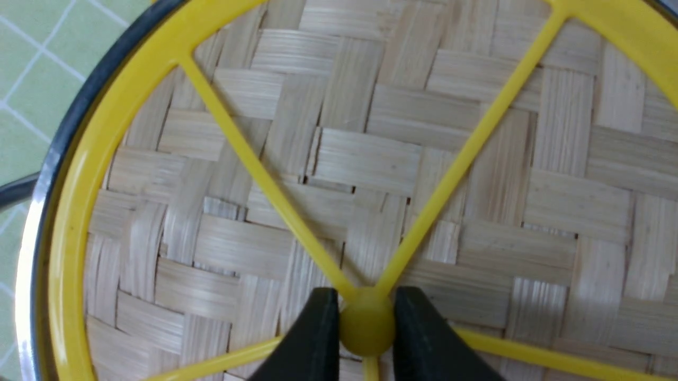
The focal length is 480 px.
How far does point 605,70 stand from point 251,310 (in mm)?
111

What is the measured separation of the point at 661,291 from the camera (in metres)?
0.116

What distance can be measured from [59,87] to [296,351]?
0.265m

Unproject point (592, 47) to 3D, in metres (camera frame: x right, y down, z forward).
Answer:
(0.062, -0.039, 0.124)

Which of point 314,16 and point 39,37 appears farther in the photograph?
point 39,37

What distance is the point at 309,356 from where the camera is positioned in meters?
0.084

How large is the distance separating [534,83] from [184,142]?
0.098 metres

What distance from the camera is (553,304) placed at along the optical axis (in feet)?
0.393

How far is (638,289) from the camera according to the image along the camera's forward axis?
4.62 inches

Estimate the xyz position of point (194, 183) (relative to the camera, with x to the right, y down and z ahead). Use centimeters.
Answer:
(-4.3, -0.4, 13.3)

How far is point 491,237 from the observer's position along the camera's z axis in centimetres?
12.3

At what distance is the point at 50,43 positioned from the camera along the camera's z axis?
28.3 cm

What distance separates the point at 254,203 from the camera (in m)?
0.128

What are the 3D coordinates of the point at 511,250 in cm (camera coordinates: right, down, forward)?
(4.1, 1.3, 12.2)

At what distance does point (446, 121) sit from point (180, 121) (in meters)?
0.076

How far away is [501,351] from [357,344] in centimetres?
4.0

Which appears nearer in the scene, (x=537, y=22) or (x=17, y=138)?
(x=537, y=22)

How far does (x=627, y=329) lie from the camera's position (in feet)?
0.383

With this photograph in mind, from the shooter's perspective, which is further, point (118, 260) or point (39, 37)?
point (39, 37)

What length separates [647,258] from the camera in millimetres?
118

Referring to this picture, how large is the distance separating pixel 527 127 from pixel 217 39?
9.2 centimetres
